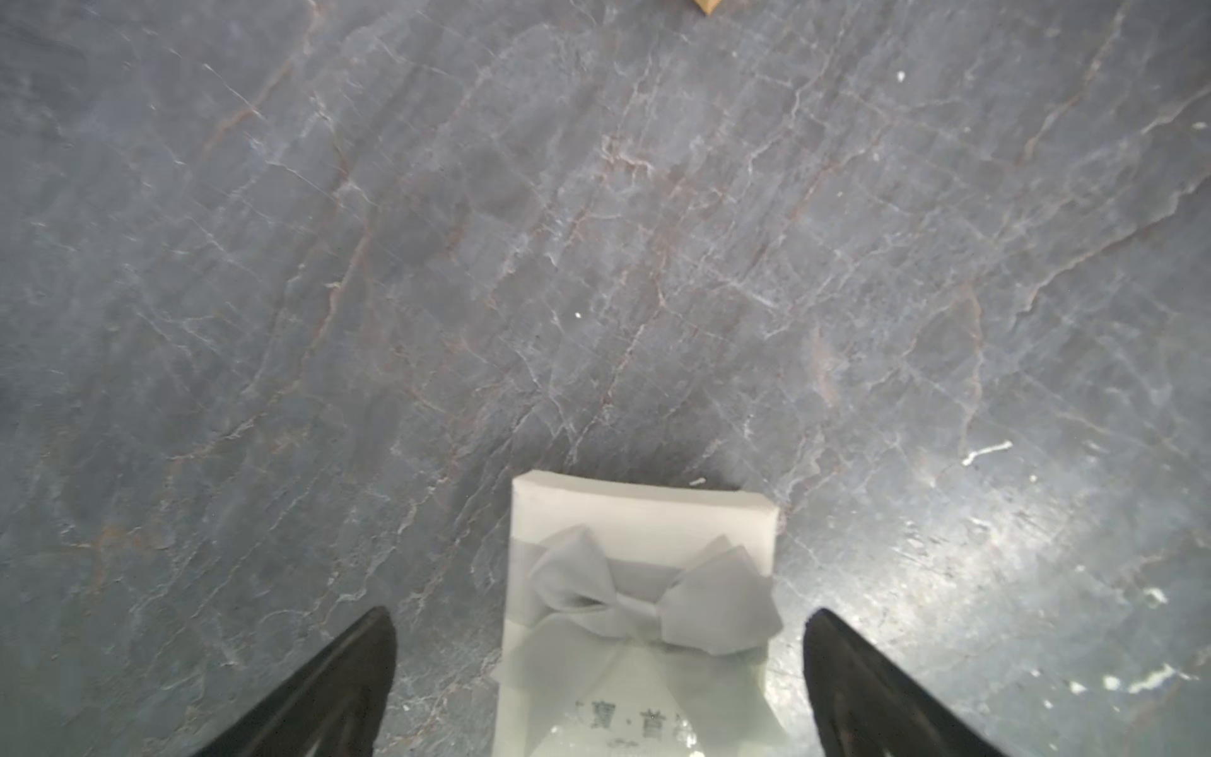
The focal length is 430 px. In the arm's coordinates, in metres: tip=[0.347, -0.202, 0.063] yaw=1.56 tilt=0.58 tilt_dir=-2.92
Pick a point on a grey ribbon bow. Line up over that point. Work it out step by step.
Grey ribbon bow: at (714, 606)
Where the gripper would land: (613, 587)
Error right in the picture ≈ 0.026 m
Error up in the picture ≈ -0.003 m
Picture right, in the arm's axes = (cos(yaw), sin(yaw)) = (cos(1.56), sin(1.56)) = (0.011, 1.000)
Picture up, in the arm's axes = (-sin(yaw), cos(yaw)) = (-1.000, 0.011)
Move = error right × picture right + error up × picture up = 0.026 × (0.011, 1.000) + (-0.003) × (-1.000, 0.011) = (0.003, 0.026) m
Target = tip + move = (0.347, -0.202) + (0.003, 0.026) = (0.350, -0.176) m
Length of the move = √(0.003² + 0.026²) = 0.026 m
Already lined up (within 0.02 m)? 0.026 ≥ 0.02, so no
